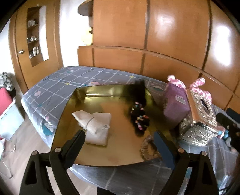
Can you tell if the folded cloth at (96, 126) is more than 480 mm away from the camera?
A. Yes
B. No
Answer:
B.
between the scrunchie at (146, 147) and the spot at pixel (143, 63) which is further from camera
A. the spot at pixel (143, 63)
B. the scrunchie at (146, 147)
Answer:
A.
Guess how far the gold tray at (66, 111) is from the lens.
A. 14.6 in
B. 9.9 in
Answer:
B.
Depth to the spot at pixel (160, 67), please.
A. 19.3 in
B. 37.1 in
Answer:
A.
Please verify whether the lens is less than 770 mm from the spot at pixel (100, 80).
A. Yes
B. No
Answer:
A.
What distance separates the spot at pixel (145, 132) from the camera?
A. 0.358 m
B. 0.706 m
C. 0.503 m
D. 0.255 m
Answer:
D.
